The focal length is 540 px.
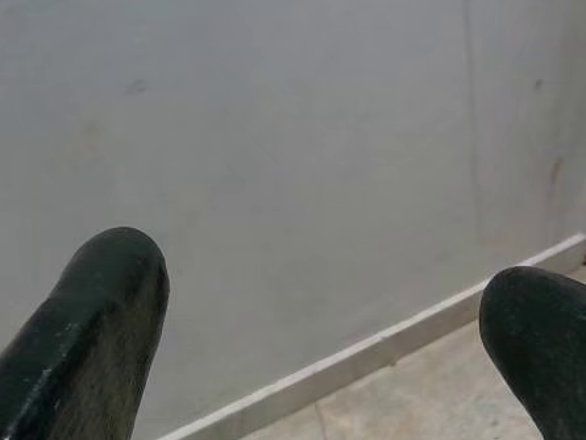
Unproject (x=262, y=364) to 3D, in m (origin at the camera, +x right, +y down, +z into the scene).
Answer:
(-0.053, 0.253, 0.928)

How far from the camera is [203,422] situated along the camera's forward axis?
93.3cm

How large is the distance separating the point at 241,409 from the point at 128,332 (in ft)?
3.048

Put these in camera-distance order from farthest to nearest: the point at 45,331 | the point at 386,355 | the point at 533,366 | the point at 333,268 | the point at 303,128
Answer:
the point at 386,355 → the point at 333,268 → the point at 303,128 → the point at 533,366 → the point at 45,331

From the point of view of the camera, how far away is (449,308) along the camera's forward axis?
3.428ft

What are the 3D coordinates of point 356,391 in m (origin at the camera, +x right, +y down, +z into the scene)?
(0.122, 0.332, 1.017)

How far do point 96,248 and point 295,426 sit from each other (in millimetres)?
969

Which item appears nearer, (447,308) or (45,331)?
(45,331)

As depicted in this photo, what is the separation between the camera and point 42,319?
0.070 meters

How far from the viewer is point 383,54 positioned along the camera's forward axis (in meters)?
0.764

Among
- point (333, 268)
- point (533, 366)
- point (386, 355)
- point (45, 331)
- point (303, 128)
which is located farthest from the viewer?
point (386, 355)

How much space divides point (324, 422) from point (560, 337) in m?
0.968

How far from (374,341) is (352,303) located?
116mm

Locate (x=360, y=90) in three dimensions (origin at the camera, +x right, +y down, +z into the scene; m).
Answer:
(0.096, -0.185, 0.772)

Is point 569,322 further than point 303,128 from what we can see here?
No

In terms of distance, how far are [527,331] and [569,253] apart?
1161 mm

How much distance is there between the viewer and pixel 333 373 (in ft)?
3.278

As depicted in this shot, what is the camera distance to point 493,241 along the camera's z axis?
1016 millimetres

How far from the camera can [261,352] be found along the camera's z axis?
35.94 inches

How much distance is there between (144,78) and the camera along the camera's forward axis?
633 mm

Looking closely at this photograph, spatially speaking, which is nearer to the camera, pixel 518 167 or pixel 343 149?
pixel 343 149

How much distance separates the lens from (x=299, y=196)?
803 millimetres

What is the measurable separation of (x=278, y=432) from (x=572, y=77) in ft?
2.657
